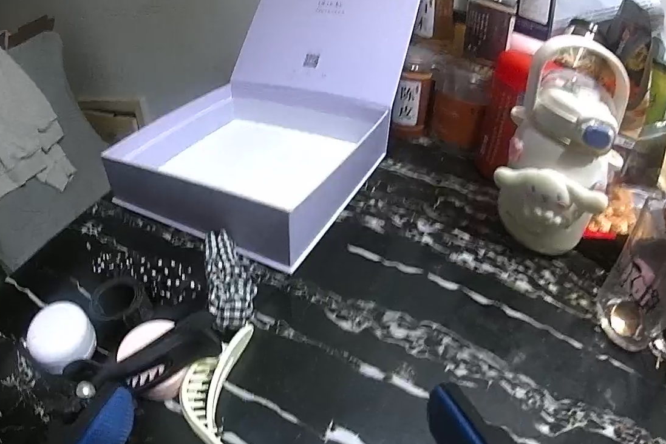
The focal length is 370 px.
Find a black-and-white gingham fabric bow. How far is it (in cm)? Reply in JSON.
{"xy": [233, 290], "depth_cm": 24.7}
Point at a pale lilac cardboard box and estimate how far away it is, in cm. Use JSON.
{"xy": [267, 158], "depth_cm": 41.1}
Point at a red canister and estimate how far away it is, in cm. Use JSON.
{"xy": [513, 65], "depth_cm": 28.0}
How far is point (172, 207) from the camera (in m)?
0.325
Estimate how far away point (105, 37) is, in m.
0.788
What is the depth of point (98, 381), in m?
0.190
